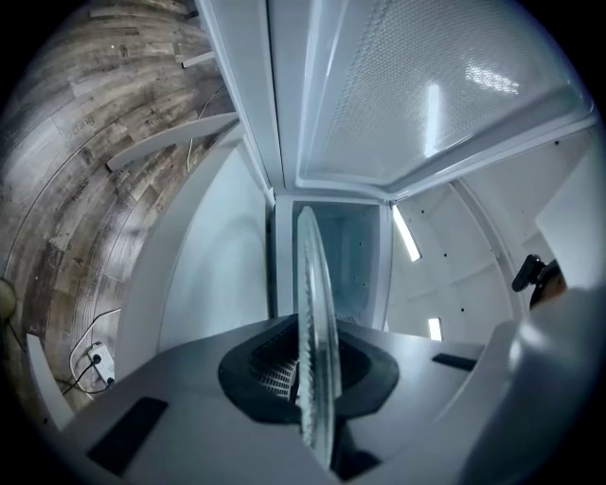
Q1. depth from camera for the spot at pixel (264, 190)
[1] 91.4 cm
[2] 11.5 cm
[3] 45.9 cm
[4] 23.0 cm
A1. 4

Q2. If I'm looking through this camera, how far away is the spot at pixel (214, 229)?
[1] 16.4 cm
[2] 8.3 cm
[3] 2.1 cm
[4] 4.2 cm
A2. 2

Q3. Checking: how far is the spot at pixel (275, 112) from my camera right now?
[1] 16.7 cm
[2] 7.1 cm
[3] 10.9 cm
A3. 2

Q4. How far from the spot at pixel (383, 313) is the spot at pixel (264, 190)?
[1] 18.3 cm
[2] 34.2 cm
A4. 2

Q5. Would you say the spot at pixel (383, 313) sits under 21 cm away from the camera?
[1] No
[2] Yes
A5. 1

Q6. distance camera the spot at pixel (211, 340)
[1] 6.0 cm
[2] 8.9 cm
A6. 1

